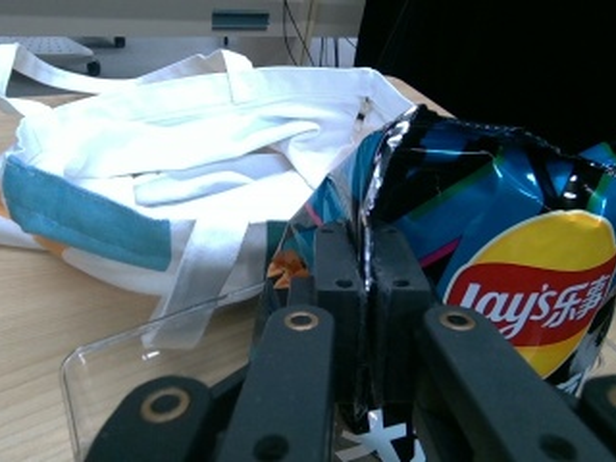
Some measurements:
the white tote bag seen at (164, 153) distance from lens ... 36.6 centimetres.
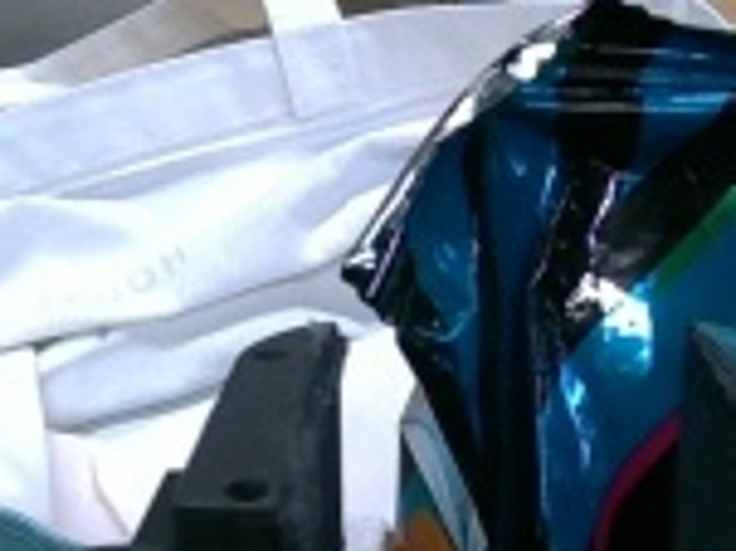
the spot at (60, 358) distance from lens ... 32.3 centimetres.
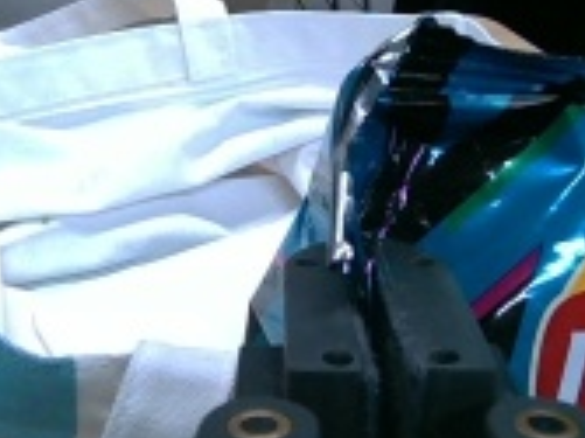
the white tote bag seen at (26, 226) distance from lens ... 33.2 centimetres.
